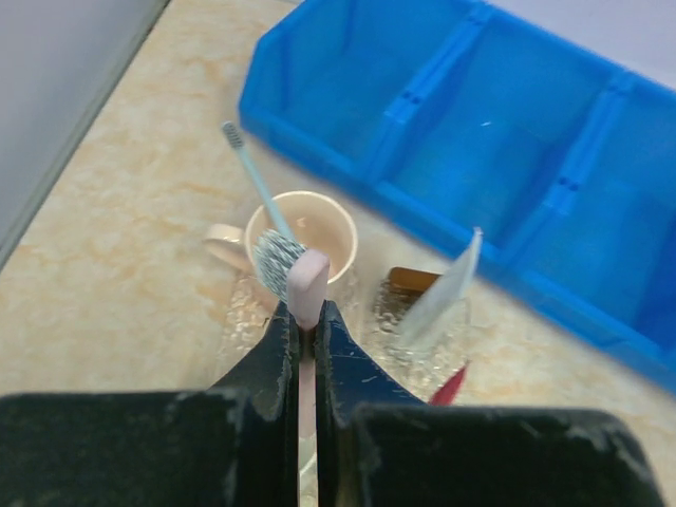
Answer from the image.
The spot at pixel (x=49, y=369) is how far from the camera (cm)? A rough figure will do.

38 centimetres

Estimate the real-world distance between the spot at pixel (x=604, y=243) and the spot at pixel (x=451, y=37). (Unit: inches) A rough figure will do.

11 inches

